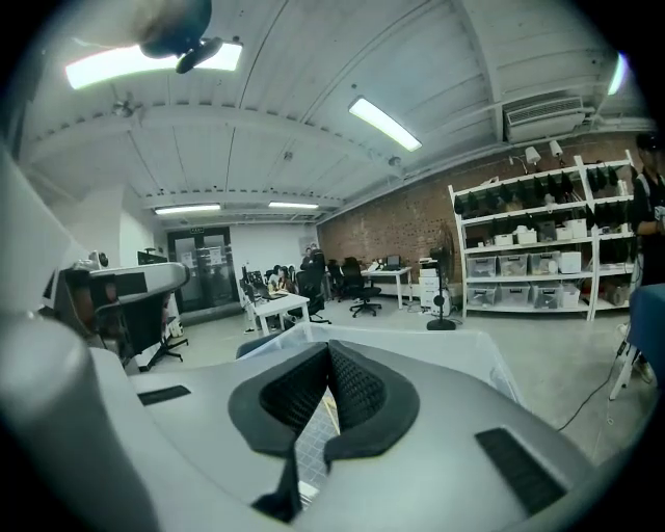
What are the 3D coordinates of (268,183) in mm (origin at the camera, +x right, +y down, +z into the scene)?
(-1231, -1652, 2876)

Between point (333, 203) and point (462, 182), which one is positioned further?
point (333, 203)

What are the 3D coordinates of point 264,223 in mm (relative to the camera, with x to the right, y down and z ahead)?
(-2129, -1336, 4874)

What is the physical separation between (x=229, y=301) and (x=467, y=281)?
571.2 cm

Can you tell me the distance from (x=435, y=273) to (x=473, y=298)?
74.7cm

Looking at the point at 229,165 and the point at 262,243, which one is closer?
the point at 229,165

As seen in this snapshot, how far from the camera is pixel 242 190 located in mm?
2886

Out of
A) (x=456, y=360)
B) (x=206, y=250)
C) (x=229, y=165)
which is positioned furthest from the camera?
(x=206, y=250)

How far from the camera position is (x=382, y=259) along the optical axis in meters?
3.694

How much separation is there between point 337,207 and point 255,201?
2515 mm

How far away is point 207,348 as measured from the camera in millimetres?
2159

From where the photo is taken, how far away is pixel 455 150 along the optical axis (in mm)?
2050

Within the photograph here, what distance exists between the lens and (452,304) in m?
2.209

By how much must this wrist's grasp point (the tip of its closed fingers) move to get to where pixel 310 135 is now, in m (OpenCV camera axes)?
(-0.227, -1.649, 1.510)

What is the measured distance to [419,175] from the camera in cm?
268.3

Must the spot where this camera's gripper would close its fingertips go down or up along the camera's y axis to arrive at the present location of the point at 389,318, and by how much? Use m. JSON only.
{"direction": "down", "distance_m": 0.902}

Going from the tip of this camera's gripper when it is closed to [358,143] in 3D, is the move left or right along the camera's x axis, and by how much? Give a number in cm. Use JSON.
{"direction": "right", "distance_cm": 47.6}

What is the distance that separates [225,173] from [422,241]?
3900mm

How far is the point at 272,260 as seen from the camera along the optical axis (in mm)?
4998

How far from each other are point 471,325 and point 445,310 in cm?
50.2

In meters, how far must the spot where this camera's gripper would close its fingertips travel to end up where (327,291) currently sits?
4.594

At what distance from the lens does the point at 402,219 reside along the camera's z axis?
3.214m

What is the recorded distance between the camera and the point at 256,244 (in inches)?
186.29

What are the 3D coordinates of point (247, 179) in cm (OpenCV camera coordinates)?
(-151.8, -159.4, 253.5)

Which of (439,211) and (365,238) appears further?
(365,238)

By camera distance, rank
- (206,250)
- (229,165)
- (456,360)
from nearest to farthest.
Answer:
1. (456,360)
2. (229,165)
3. (206,250)

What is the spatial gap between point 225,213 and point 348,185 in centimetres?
309.9
